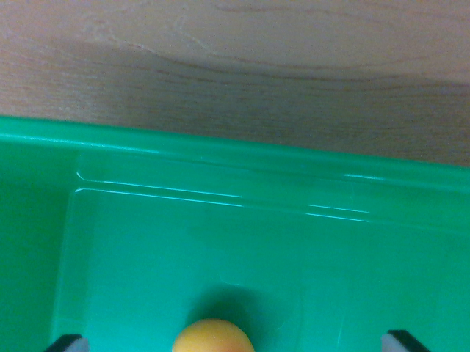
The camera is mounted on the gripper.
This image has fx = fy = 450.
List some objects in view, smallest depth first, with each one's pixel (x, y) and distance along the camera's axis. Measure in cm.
orange fruit: [205, 335]; 28.7 cm
green plastic tray: [123, 240]; 33.0 cm

